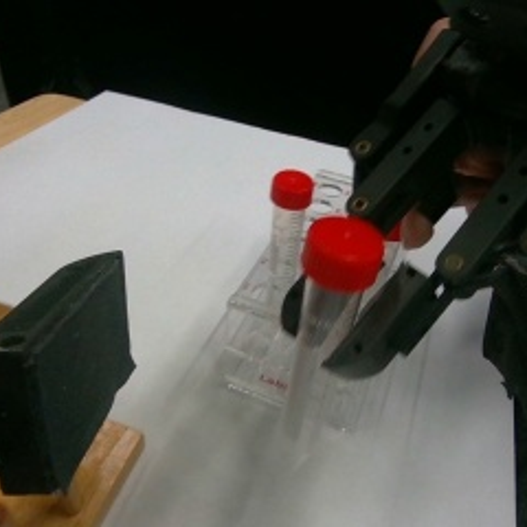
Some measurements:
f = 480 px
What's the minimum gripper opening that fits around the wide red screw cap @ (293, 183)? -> Roughly 2.0 cm.
